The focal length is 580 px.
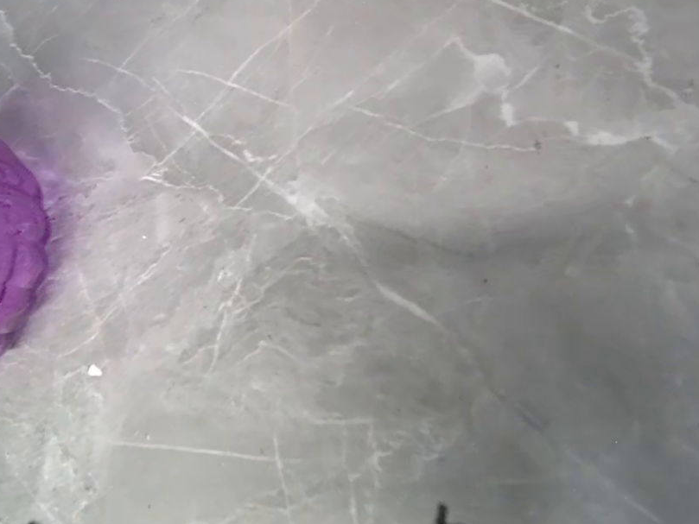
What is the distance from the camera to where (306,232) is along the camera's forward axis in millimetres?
206

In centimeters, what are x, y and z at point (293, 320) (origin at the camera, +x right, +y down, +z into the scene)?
(-2.0, 1.8, 20.1)

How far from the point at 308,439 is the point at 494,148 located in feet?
0.346

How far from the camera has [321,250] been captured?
8.00 inches

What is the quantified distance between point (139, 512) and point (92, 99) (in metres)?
0.168

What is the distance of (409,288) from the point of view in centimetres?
19.3

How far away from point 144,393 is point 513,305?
0.129 meters

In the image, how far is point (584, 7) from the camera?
0.656ft

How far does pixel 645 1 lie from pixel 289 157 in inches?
4.70

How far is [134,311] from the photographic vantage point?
0.217 metres

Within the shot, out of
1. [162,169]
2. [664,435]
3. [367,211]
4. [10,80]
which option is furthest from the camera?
[10,80]

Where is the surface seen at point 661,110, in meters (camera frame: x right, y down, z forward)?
(0.087, -0.042, 0.187)

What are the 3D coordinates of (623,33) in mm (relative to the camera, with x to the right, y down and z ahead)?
(81, -67, 195)

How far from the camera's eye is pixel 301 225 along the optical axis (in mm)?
207

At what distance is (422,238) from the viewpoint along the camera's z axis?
0.196 meters

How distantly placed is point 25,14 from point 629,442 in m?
0.311

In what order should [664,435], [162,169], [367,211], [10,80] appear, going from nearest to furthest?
[664,435] → [367,211] → [162,169] → [10,80]

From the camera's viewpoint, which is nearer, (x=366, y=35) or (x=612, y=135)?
(x=612, y=135)

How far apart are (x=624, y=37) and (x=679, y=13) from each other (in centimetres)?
1.5

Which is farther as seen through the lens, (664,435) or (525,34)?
(525,34)

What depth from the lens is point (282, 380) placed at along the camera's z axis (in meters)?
0.197

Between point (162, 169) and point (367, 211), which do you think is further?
point (162, 169)

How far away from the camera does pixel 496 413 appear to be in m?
0.180
